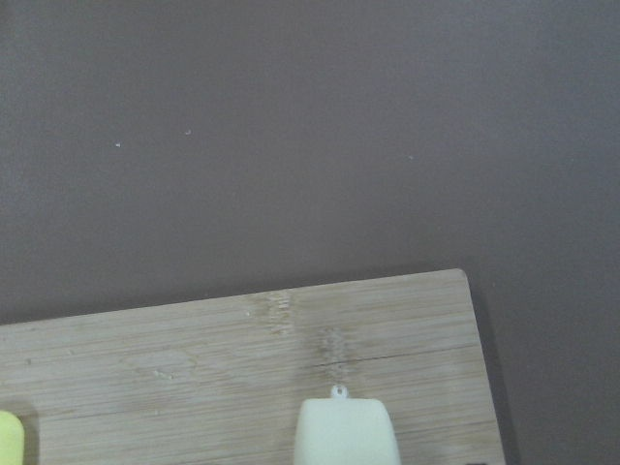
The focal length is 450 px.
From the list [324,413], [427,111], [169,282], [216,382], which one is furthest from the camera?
[427,111]

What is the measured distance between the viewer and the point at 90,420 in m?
0.185

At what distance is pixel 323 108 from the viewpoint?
9.36 inches

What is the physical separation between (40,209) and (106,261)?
0.044m

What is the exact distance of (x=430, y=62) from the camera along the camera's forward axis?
0.244 meters

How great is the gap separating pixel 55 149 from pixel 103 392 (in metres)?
0.126

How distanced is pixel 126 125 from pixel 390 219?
14.5 cm

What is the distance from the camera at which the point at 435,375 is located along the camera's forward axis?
0.628 feet

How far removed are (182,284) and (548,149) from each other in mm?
198

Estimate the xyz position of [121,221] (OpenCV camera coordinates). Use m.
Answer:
(-0.094, -0.007, 0.223)

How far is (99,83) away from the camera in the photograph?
24.0cm

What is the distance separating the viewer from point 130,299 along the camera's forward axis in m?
0.214

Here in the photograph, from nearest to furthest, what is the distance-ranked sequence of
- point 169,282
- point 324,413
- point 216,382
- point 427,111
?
point 324,413
point 216,382
point 169,282
point 427,111

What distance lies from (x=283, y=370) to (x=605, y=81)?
0.228 m

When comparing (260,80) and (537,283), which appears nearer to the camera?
(537,283)

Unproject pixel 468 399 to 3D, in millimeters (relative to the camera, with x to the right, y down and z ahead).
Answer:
(66, 69, 190)

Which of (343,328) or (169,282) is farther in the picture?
(169,282)

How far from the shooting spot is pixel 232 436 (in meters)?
0.185

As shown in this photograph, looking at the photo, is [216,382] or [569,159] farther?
[569,159]

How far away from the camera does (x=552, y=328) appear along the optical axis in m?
0.214

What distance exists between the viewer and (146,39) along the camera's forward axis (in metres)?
0.246

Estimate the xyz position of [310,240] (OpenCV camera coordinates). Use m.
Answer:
(0.000, 0.003, 0.222)

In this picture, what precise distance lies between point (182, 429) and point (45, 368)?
64 mm
